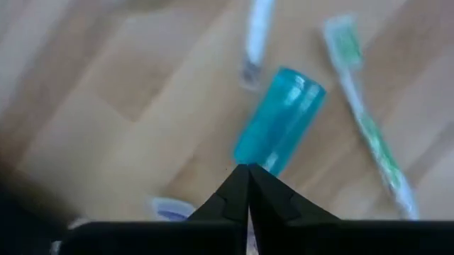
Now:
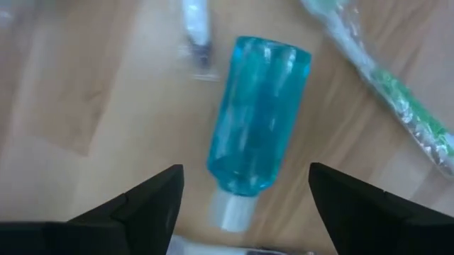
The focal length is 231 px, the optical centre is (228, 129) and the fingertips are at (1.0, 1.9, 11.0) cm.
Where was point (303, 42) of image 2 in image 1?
[323, 82]
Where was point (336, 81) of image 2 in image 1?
[336, 115]
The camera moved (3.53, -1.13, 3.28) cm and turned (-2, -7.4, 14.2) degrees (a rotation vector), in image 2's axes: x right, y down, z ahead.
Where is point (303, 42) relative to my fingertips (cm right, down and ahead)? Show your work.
Same point in image 1: (323, 82)
Lens distortion: small
Corrected for the turn = (323, 82) rotated by (2, 7.4, -14.2) degrees = (344, 43)
Disparity in x = 344 - 303 = 41 px
Pixels from centre = 344 - 228 = 116 px
Depth = (focal length × move right - pixels from centre × move ahead) / disparity = (231 × 3.53 - 116 × 3.28) / 41 = (815.43 - 380.48) / 41 = 434.95 / 41 = 10.6 cm
Right of the camera = (x - centre x) × depth / focal length = (303 - 228) × 10.6 / 231 = 3.4 cm
Down from the camera = (y - centre y) × depth / focal length = (42 - 129) × 10.6 / 231 = -4.0 cm
From the fingertips = (right, down, depth) - fingertips = (3.4, -4.0, 10.6) - (1.0, 1.9, 11.0) = (2.4, -5.9, -0.4) cm
Between the fingers? no
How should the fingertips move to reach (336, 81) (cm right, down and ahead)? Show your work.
Same point in image 1: (336, 115)
Lens distortion: small
Corrected for the turn = (336, 115) rotated by (2, 7.4, -14.2) degrees = (367, 74)
Disparity in x = 367 - 336 = 31 px
Pixels from centre = 367 - 228 = 139 px
Depth = (focal length × move right - pixels from centre × move ahead) / disparity = (231 × 3.53 - 139 × 3.28) / 31 = (815.43 - 455.92) / 31 = 359.51 / 31 = 11.6 cm
Right of the camera = (x - centre x) × depth / focal length = (336 - 228) × 11.6 / 231 = 5.4 cm
Down from the camera = (y - centre y) × depth / focal length = (81 - 129) × 11.6 / 231 = -2.4 cm
From the fingertips = (right, down, depth) - fingertips = (5.4, -2.4, 11.6) - (1.0, 1.9, 11.0) = (4.4, -4.3, 0.6) cm
Between the fingers? no
